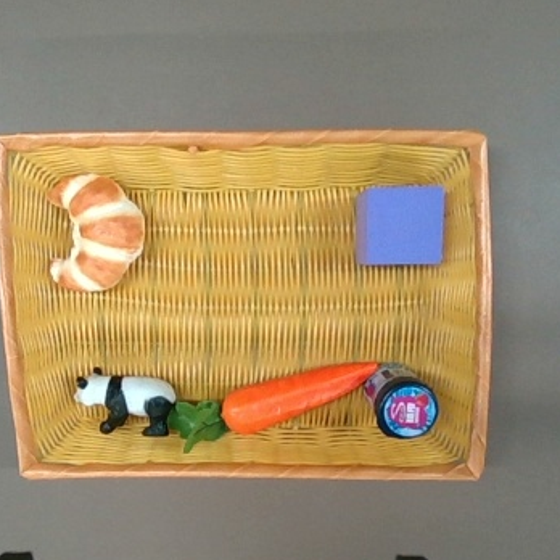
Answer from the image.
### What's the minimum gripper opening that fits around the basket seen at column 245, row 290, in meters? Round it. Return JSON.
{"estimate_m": 0.28}

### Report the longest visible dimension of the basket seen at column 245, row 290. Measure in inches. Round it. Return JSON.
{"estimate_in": 16}

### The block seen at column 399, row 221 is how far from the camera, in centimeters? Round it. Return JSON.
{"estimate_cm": 49}

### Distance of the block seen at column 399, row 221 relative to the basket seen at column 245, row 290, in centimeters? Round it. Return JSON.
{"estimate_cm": 15}

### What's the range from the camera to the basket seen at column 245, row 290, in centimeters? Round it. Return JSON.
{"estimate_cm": 56}

